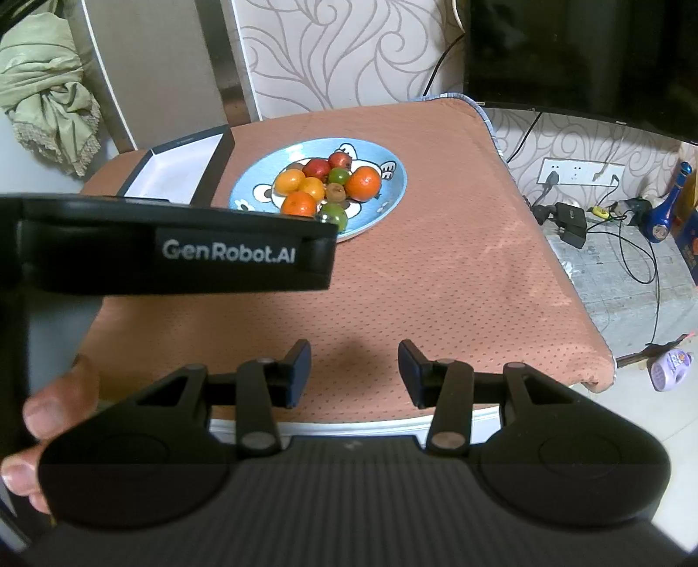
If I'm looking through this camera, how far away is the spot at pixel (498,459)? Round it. 5 centimeters
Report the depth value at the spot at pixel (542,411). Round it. 6 centimeters
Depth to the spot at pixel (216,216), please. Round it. 7 centimeters
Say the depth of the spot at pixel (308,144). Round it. 42 centimeters
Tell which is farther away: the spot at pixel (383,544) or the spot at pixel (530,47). the spot at pixel (530,47)
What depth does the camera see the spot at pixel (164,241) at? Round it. 6 centimeters
